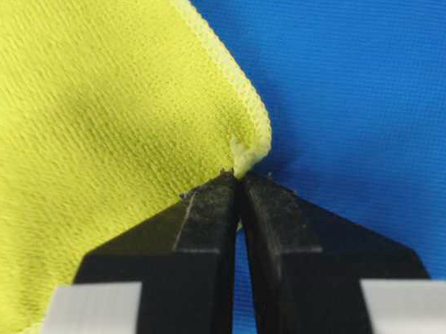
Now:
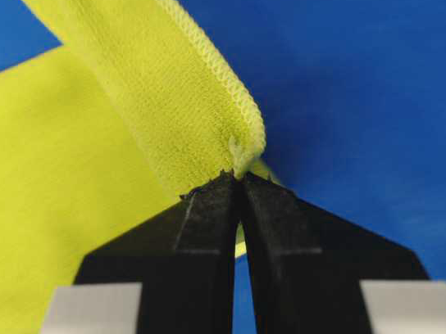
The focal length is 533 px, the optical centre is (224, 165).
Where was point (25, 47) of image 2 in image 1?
out of view
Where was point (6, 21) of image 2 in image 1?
out of view
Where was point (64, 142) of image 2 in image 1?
out of view
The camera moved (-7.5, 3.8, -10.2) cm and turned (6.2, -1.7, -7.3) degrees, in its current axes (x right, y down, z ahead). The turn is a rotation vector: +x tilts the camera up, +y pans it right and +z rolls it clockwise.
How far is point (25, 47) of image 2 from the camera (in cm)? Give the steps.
In image 1: out of view, so can't triangulate
Depth by eye ~ 29.8 cm
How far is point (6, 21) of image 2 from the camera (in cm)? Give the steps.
In image 1: out of view, so can't triangulate
Depth by eye ~ 30.2 cm
